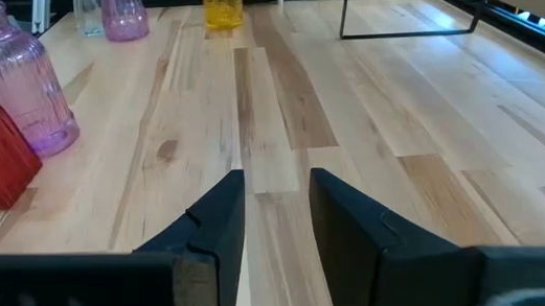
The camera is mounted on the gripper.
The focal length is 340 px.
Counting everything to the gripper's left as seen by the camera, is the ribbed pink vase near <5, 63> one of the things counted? Yes
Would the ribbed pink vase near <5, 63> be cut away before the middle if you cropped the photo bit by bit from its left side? Yes
